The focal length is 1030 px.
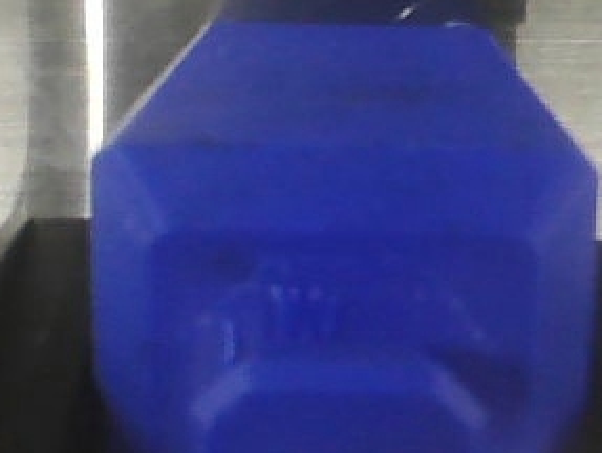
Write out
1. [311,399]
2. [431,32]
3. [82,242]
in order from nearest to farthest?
[311,399] < [82,242] < [431,32]

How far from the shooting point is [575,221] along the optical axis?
0.286 ft

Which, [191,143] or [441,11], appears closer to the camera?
[191,143]

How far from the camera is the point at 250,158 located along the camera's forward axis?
8.8cm

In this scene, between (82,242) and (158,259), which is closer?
(158,259)

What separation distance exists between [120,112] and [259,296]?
0.248 feet

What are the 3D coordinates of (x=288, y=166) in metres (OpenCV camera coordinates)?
(-0.001, -0.005, 0.087)

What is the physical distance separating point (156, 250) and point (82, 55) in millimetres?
73

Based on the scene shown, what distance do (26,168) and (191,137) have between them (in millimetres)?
74

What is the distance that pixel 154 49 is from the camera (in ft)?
0.494

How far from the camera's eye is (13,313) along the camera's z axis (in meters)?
0.105

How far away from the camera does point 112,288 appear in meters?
0.091

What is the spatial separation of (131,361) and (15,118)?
2.93 inches

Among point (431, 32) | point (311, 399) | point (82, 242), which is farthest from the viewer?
point (431, 32)

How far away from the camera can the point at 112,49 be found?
0.494 ft

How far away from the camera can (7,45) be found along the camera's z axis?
0.496 ft

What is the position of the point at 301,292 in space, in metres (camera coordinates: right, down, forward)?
(0.000, 0.005, 0.086)

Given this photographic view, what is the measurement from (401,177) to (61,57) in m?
0.081

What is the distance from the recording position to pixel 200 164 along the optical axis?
88 millimetres

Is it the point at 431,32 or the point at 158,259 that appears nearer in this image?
the point at 158,259

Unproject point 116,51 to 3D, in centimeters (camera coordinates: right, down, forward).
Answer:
(-2.7, -2.6, 15.1)

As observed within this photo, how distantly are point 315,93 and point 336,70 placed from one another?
13mm

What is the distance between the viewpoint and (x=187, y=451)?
9.0 centimetres
